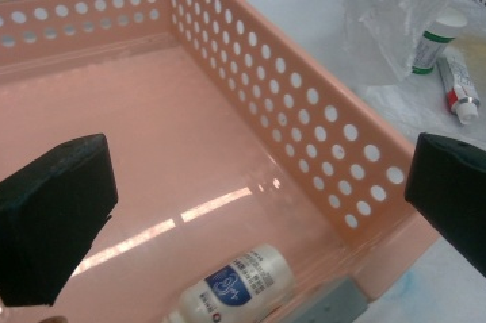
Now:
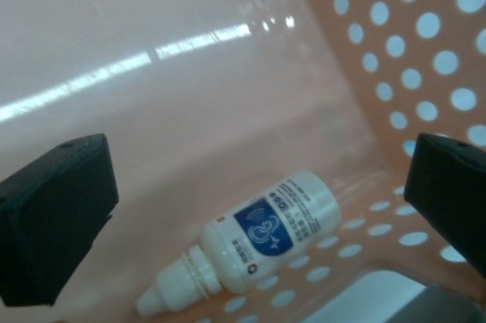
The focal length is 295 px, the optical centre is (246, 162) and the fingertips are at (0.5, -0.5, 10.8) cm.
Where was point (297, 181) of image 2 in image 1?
[256, 251]
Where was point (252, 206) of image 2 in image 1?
[218, 270]
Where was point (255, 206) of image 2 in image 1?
[220, 270]
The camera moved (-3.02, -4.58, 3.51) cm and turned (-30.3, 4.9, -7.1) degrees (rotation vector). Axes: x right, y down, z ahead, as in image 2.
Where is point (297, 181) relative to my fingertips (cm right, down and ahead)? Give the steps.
Match in image 1: (256, 251)
Lens distortion: small
Corrected for the turn = (256, 251) rotated by (30.3, -4.9, 7.1) degrees = (229, 90)
Shift in y = 90 - 181 = -91 px
Pixels from centre = 90 - 162 = -72 px
Depth = (focal length · move down - pixels from centre · move ahead) / shift = (295 · (-4.58) - (-72) · 3.51) / (-91) = (-1351.1 - (-252.72)) / (-91) = -1098.38 / (-91) = 12.1 cm
Right of the camera = (x - centre x) · depth / focal length = (297 - 246) · 12.1 / 295 = 2.1 cm
Down from the camera = (y - centre y) · depth / focal length = (181 - 162) · 12.1 / 295 = 0.8 cm
From the fingertips = (right, down, depth) - fingertips = (2.1, 0.8, 12.1) - (0.5, -0.5, 10.8) = (1.6, 1.3, 1.3) cm
Would closing now pinch that exact spot? maybe
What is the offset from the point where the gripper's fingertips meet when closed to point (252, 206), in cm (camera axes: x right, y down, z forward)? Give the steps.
Match in image 1: (218, 270)
Lens distortion: small
Corrected for the turn = (218, 270) rotated by (30.3, -4.9, 7.1) degrees = (190, 104)
Shift in y = 104 - 206 = -102 px
Pixels from centre = 104 - 162 = -58 px
Depth = (focal length · move down - pixels from centre · move ahead) / shift = (295 · (-4.58) - (-58) · 3.51) / (-102) = (-1351.1 - (-203.58)) / (-102) = -1147.52 / (-102) = 11.3 cm
Right of the camera = (x - centre x) · depth / focal length = (252 - 246) · 11.3 / 295 = 0.2 cm
Down from the camera = (y - centre y) · depth / focal length = (206 - 162) · 11.3 / 295 = 1.7 cm
From the fingertips = (right, down, depth) - fingertips = (0.2, 1.7, 11.3) - (0.5, -0.5, 10.8) = (-0.3, 2.2, 0.5) cm
Would closing now pinch that exact spot? no
